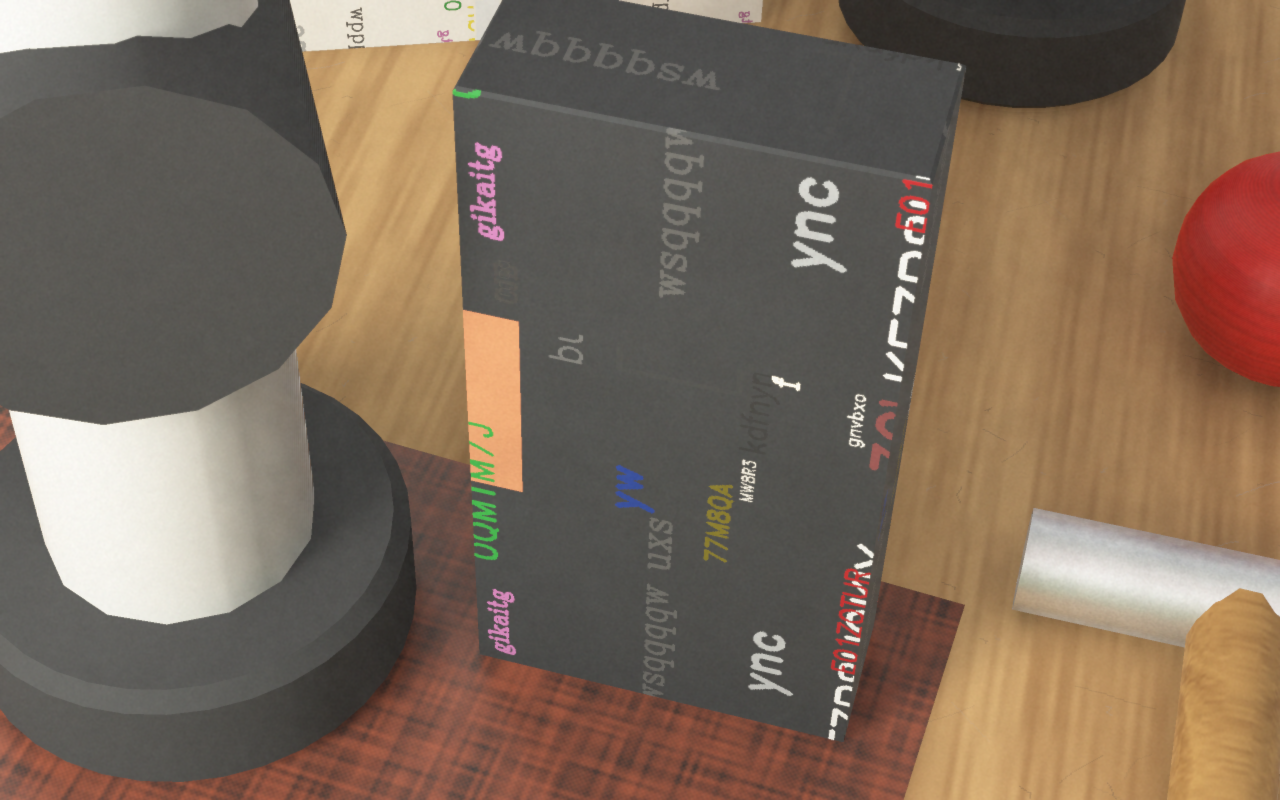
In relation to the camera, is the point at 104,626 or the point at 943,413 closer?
the point at 104,626

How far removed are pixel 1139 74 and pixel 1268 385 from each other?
0.13 m

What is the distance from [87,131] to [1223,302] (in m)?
0.33

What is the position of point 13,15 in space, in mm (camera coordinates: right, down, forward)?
(-110, -67, 381)

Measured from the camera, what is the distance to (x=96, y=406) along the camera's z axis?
0.43 m

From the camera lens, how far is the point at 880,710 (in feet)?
1.76

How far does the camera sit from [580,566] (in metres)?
0.51

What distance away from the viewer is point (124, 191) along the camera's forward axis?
0.40m

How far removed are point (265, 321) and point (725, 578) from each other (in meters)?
0.13

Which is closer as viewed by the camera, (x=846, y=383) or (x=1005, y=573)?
(x=846, y=383)

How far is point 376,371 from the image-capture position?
24.11 inches

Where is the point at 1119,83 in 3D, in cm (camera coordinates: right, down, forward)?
(15.4, -10.2, 70.0)

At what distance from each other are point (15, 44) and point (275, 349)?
0.08 metres

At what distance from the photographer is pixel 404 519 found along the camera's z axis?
0.53m

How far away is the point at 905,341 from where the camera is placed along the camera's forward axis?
0.43 meters

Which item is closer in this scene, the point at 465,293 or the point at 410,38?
the point at 465,293

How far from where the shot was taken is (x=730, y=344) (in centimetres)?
44.3
